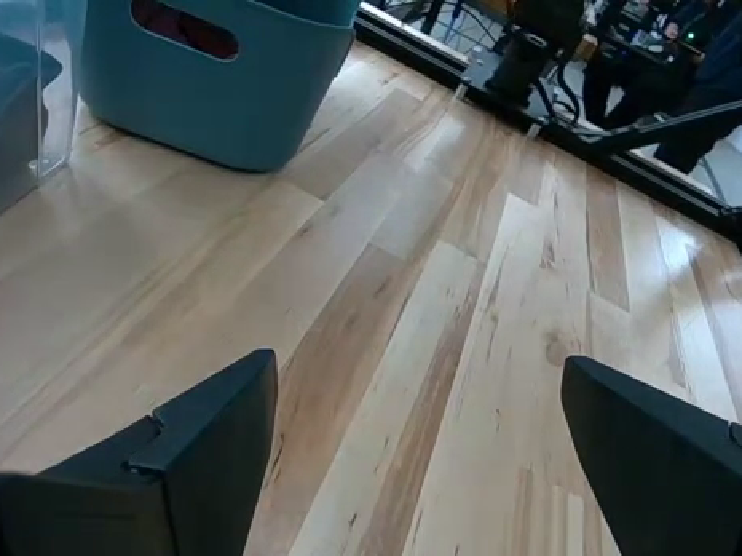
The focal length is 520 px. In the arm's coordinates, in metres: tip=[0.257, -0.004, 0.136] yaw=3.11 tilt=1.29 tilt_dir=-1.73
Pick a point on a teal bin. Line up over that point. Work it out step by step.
Teal bin: at (228, 109)
Spot straight below the gripper: below the picture
Offset right in the picture ≈ -0.096 m
Offset up in the picture ≈ 0.265 m
Picture right, in the arm's axes = (cos(yaw), sin(yaw)) = (cos(3.11), sin(3.11)) = (-1.000, 0.032)
Picture up, in the arm's axes = (-sin(yaw), cos(yaw)) = (-0.032, -1.000)
Move = offset right × picture right + offset up × picture up = -0.096 × (-1.000, 0.032) + 0.265 × (-0.032, -1.000) = (0.088, -0.268) m
Goal = tip + move = (0.257, -0.004) + (0.088, -0.268) = (0.345, -0.272) m
Distance to move = √(0.088² + (-0.268)²) = 0.282 m
Lined up before the move (within 0.02 m)? 0.282 ≥ 0.02, so no
